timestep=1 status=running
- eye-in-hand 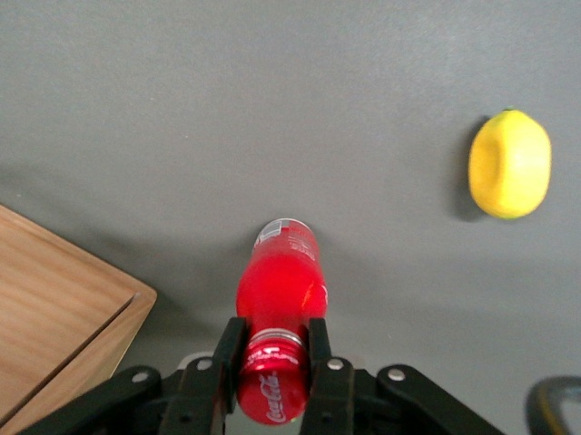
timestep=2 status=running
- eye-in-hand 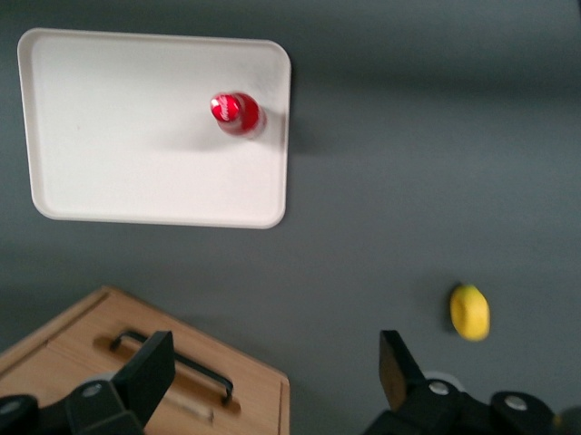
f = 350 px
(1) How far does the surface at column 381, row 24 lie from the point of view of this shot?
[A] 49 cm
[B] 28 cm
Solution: [A]
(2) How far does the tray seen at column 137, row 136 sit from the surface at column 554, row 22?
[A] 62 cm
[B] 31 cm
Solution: [A]
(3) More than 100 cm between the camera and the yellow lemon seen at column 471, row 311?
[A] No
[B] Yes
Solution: [A]
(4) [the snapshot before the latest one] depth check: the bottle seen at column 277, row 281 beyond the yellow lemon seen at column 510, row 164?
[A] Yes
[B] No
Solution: [B]
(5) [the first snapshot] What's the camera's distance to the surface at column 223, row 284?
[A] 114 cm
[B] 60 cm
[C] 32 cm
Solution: [C]
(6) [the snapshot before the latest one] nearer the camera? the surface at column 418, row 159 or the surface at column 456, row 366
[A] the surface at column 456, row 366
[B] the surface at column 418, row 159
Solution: [B]
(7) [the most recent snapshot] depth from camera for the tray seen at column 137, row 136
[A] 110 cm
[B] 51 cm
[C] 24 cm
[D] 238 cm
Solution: [B]
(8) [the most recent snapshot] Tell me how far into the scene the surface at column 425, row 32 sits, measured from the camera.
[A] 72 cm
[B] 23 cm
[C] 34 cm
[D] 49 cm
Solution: [D]
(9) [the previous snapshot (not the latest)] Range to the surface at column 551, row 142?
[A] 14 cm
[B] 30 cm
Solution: [B]
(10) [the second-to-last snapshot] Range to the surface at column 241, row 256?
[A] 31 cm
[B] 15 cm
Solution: [A]
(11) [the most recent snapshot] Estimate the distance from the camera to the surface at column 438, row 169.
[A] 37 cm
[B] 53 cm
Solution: [B]
